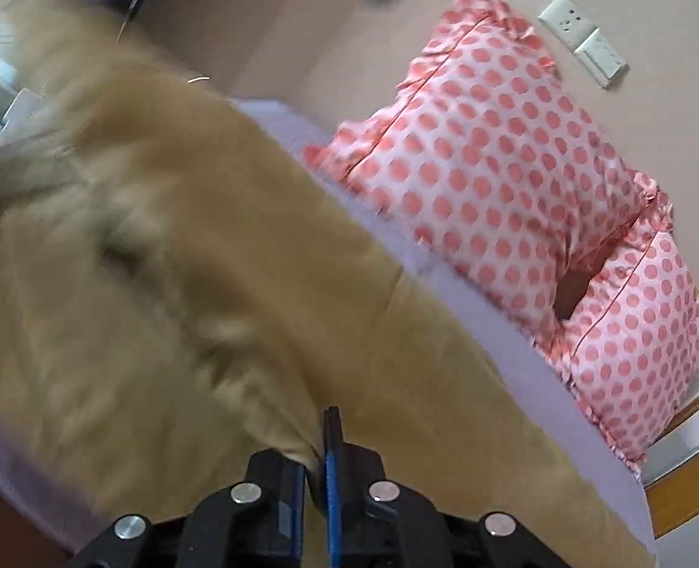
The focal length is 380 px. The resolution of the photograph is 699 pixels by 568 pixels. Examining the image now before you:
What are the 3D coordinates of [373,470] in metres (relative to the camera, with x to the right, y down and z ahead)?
(0.007, 0.045, 0.083)

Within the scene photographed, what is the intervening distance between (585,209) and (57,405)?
68.1 centimetres

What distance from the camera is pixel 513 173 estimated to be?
0.493 m

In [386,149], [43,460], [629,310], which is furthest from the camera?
[629,310]

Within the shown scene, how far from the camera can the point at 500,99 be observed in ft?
1.572

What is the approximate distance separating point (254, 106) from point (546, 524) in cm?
58.6

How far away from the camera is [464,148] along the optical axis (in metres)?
0.468

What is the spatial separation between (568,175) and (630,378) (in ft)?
1.215

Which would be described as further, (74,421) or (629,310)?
(629,310)

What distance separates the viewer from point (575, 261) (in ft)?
1.969

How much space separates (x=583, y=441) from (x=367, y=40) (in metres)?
0.732

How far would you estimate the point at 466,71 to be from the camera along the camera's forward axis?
478 millimetres

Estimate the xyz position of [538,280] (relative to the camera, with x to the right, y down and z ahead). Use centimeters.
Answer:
(28.7, -1.2, 52.0)

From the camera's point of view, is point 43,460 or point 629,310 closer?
point 43,460

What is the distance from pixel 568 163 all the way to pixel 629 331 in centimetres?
31.3

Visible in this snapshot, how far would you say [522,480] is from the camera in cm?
23.3

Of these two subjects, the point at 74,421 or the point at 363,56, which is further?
the point at 363,56

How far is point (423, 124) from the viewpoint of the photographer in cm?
46.5

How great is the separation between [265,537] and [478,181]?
0.493 meters

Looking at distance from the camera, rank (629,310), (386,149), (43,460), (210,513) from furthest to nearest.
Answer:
(629,310) > (386,149) > (43,460) > (210,513)

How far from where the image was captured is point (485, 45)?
475 mm

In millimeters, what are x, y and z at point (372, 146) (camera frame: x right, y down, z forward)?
(33, -185, 480)

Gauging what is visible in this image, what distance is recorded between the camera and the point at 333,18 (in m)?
0.543
